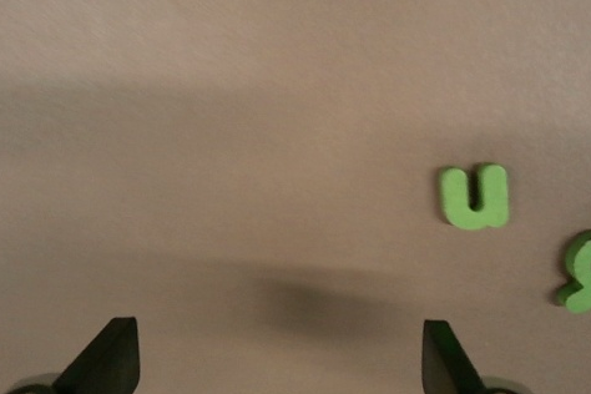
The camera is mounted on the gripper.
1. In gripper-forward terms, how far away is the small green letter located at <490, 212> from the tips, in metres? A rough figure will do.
Around 0.02 metres.
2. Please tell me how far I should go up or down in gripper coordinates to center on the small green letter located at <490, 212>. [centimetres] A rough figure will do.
Up 4 centimetres.
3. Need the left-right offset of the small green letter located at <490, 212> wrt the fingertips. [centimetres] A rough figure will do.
Right 8 centimetres.
